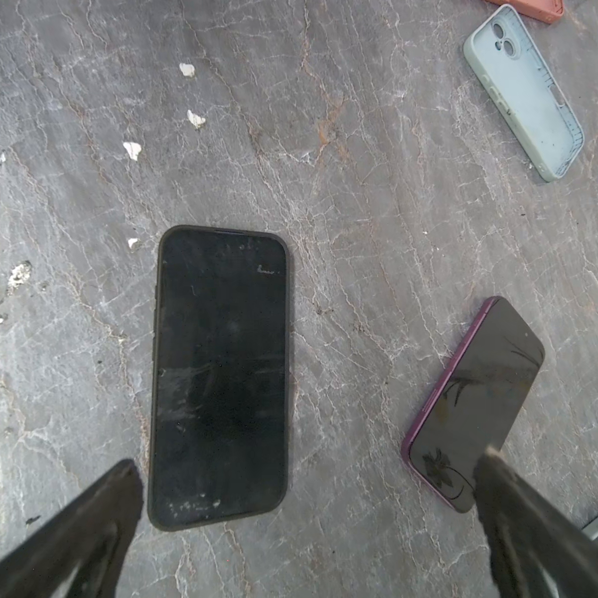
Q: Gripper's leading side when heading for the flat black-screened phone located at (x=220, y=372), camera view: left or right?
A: left
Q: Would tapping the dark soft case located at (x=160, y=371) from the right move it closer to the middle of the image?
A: no
